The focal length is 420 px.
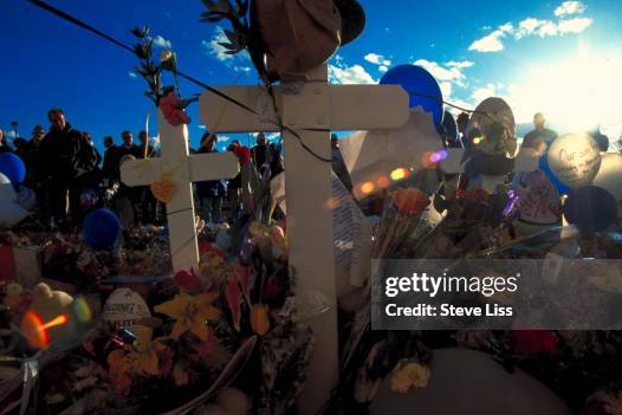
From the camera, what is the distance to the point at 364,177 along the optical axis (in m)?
2.09

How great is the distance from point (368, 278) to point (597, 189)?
1.49 m

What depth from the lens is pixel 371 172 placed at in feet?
6.81

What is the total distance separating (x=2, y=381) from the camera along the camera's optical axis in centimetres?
141

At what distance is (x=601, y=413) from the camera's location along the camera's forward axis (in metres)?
1.23

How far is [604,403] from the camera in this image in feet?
4.06

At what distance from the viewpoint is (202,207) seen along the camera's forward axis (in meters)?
6.88

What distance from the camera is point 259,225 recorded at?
195 centimetres

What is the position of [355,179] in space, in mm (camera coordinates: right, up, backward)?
(220, 141, -2109)

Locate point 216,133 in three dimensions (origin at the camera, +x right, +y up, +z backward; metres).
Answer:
(-0.35, 0.28, -1.58)

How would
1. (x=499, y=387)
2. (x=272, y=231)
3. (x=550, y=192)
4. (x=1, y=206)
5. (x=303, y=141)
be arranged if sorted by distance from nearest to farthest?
(x=499, y=387) → (x=303, y=141) → (x=272, y=231) → (x=550, y=192) → (x=1, y=206)

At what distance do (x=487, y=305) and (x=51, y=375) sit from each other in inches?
61.7

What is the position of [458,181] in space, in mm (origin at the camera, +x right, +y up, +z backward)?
(1234, 218, -3575)

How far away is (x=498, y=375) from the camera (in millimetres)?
1320

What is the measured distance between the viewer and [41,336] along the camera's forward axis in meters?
1.59

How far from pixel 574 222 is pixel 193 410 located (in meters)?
2.05

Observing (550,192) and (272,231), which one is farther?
(550,192)

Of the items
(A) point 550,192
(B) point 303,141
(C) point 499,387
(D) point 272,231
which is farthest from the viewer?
(A) point 550,192

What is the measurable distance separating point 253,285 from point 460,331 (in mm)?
759

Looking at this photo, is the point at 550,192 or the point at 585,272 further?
the point at 550,192

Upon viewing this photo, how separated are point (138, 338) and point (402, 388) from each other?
0.89 m

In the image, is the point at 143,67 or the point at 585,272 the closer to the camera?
the point at 585,272

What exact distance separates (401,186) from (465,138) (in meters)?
2.17
